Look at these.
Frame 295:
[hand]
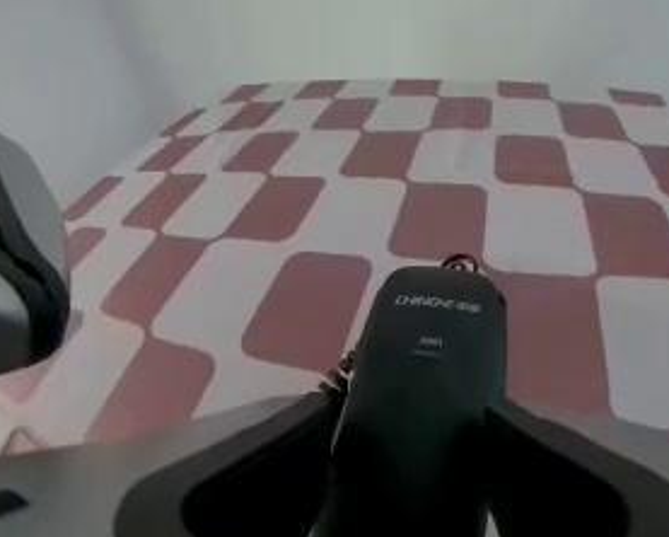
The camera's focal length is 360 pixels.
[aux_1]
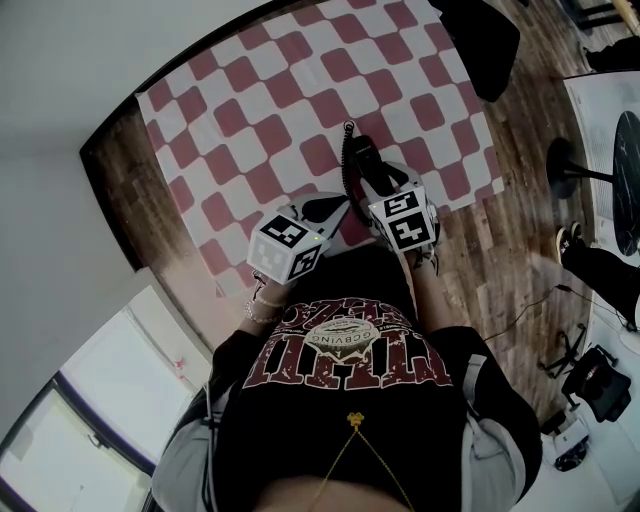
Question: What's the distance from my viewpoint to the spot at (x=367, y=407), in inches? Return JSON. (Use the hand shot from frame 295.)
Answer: {"result_in": 4.6}

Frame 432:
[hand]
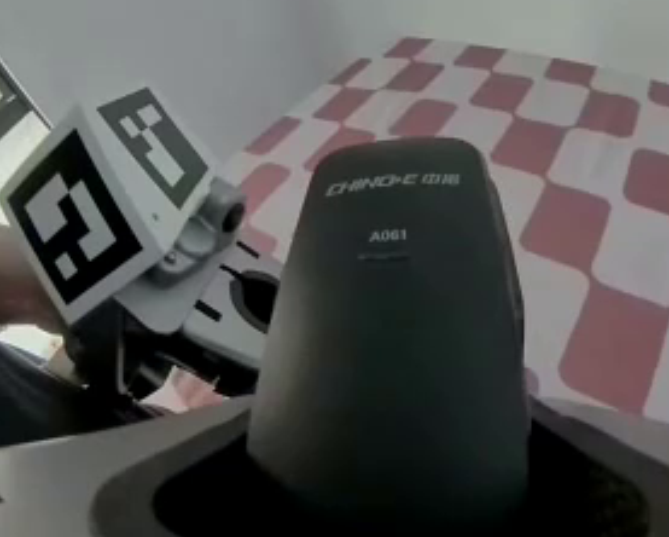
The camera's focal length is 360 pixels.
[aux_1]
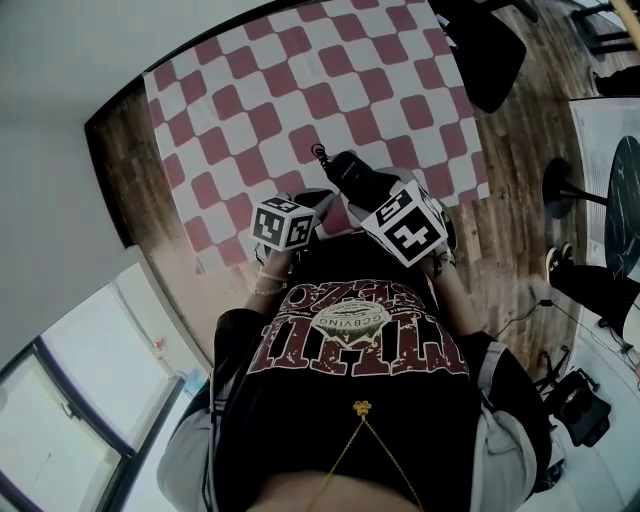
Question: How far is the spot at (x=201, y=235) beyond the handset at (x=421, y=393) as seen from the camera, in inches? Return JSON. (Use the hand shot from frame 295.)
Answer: {"result_in": 7.5}

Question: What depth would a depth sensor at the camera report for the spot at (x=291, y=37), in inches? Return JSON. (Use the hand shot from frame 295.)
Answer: {"result_in": 37.8}

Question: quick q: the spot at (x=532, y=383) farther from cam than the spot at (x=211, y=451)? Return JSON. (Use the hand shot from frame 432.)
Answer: {"result": true}

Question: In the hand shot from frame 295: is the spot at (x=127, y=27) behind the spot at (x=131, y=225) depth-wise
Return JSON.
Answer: {"result": true}

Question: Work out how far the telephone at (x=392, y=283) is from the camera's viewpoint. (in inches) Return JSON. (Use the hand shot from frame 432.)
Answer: {"result_in": 3.3}

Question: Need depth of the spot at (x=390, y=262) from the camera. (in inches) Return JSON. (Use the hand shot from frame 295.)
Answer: {"result_in": 9.3}

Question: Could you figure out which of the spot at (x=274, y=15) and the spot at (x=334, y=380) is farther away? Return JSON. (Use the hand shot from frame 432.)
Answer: {"result": "spot at (x=274, y=15)"}

